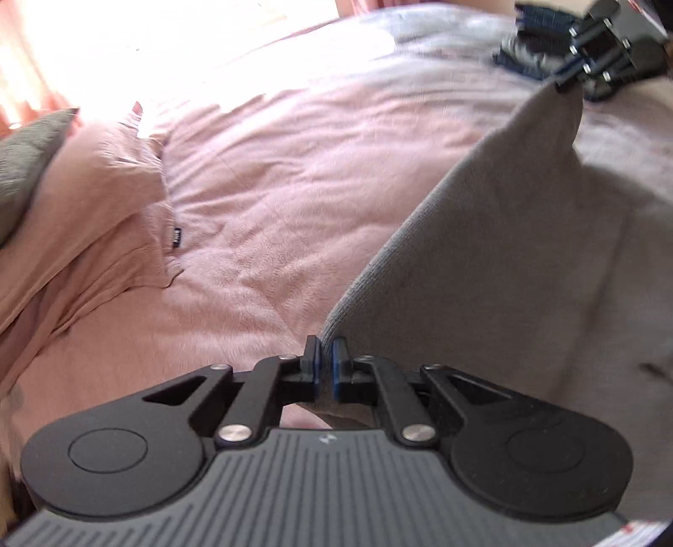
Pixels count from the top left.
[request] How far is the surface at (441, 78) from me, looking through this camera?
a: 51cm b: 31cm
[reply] a
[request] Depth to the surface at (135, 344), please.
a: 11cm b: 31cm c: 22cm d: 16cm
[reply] b
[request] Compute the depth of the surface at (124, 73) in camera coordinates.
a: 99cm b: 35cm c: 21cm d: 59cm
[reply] a
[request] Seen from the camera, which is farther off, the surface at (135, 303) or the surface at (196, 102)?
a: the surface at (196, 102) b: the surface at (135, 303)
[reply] a
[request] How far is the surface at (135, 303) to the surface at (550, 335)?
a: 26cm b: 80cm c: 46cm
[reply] c
